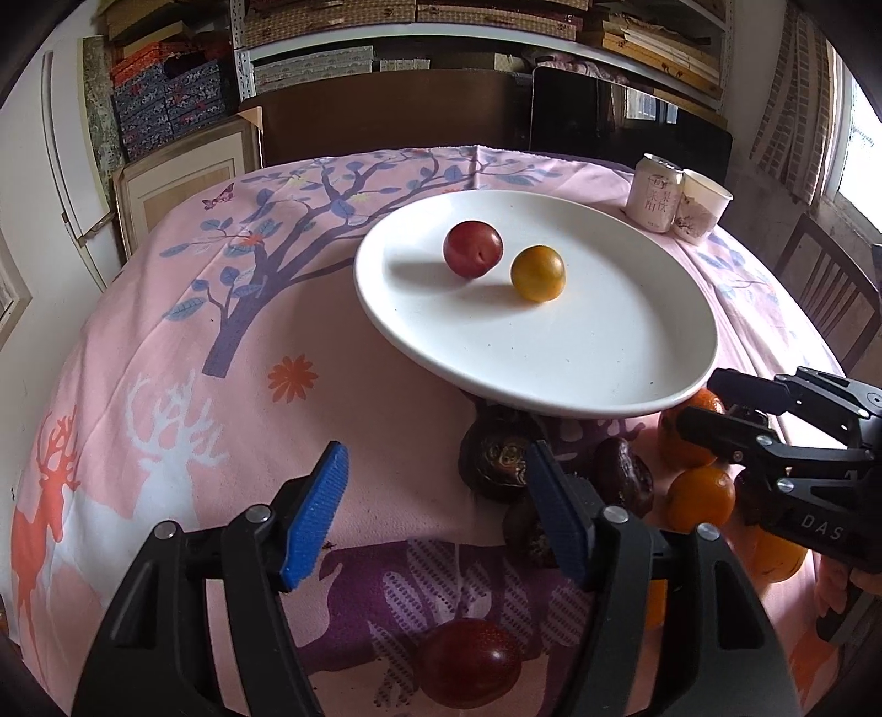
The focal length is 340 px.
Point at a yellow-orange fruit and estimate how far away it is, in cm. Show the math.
Position in the image: (538, 273)
Endpoints: (531, 246), (545, 302)
Size in pixels = sqrt((545 - 531)**2 + (302 - 246)**2) = 58 px
Physical size ~ 3.7 cm
Distance from the camera = focal length * physical size / size in pixels = 340 * 3.7 / 58 = 21.7 cm
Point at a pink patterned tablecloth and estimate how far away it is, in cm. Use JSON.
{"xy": [166, 359], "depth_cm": 19.2}
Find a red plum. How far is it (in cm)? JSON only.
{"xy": [473, 249], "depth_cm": 21.5}
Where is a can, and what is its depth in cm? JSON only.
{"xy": [656, 193], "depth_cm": 29.7}
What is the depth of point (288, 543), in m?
0.065
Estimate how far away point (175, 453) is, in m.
0.149
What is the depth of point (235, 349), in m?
0.202
